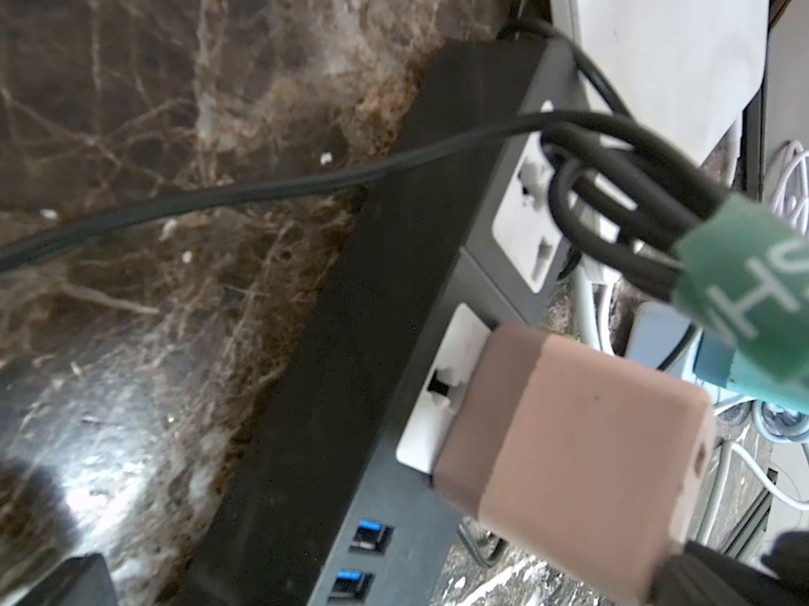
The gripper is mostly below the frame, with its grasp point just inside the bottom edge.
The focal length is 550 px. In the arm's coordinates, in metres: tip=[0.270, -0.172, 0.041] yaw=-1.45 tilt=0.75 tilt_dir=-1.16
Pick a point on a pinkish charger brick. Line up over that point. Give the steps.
Pinkish charger brick: at (575, 455)
Spot straight below the gripper: (314, 528)
Gap right in the image ≈ 0.041 m
Gap up in the image ≈ 0.013 m
Image right, in the arm's axes = (cos(yaw), sin(yaw)) = (cos(-1.45), sin(-1.45)) = (0.121, -0.993)
Image up, in the arm's axes = (-sin(yaw), cos(yaw)) = (0.993, 0.121)
Move = gap right × image right + gap up × image up = 0.041 × (0.121, -0.993) + 0.013 × (0.993, 0.121) = (0.018, -0.039) m
New position = tip + move = (0.270, -0.172) + (0.018, -0.039) = (0.288, -0.211) m
Length of the move = √(0.018² + (-0.039)²) = 0.043 m
Lined up already (within 0.02 m)? 0.043 ≥ 0.02, so no
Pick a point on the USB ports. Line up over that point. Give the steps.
USB ports: at (348, 583)
Spot straight below the gripper: (314, 528)
Gap right in the image ≈ 0.006 m
Gap up in the image ≈ -0.015 m
Image right, in the arm's axes = (cos(yaw), sin(yaw)) = (cos(-1.45), sin(-1.45)) = (0.121, -0.993)
Image up, in the arm's axes = (-sin(yaw), cos(yaw)) = (0.993, 0.121)
Move = gap right × image right + gap up × image up = 0.006 × (0.121, -0.993) + (-0.015) × (0.993, 0.121) = (-0.014, -0.008) m
New position = tip + move = (0.270, -0.172) + (-0.014, -0.008) = (0.256, -0.180) m
Length of the move = √((-0.014)² + (-0.008)²) = 0.016 m
Lined up already (within 0.02 m)? 0.016 < 0.02, so yes
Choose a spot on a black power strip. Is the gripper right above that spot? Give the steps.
Black power strip: at (363, 335)
Spot straight below the gripper: (314, 528)
Gap right in the image ≈ 0.021 m
Gap up in the image ≈ 0.031 m
Image right, in the arm's axes = (cos(yaw), sin(yaw)) = (cos(-1.45), sin(-1.45)) = (0.121, -0.993)
Image up, in the arm's axes = (-sin(yaw), cos(yaw)) = (0.993, 0.121)
Move = gap right × image right + gap up × image up = 0.021 × (0.121, -0.993) + 0.031 × (0.993, 0.121) = (0.033, -0.017) m
New position = tip + move = (0.270, -0.172) + (0.033, -0.017) = (0.303, -0.189) m
Length of the move = √(0.033² + (-0.017)²) = 0.037 m
Lined up (within 0.02 m)? 0.037 ≥ 0.02, so no
